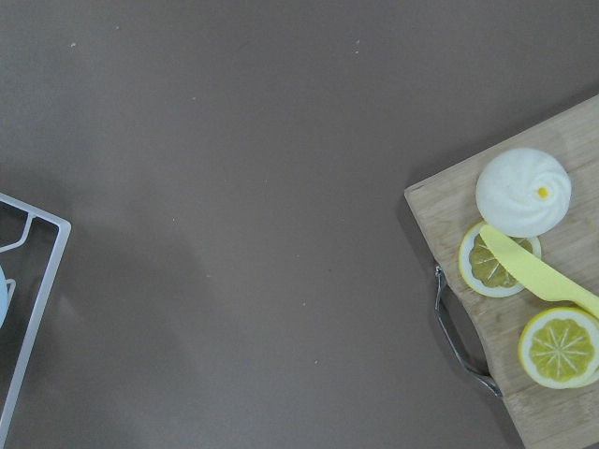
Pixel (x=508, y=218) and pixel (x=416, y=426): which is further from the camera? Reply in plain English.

I'd go with pixel (x=416, y=426).

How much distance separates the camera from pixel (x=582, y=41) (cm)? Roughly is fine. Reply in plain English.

The depth is 31 centimeters.

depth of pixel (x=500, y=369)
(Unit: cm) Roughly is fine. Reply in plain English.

Maybe 33 centimeters.

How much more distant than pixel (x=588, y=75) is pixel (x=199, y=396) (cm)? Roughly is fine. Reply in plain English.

It's 5 centimeters farther away.

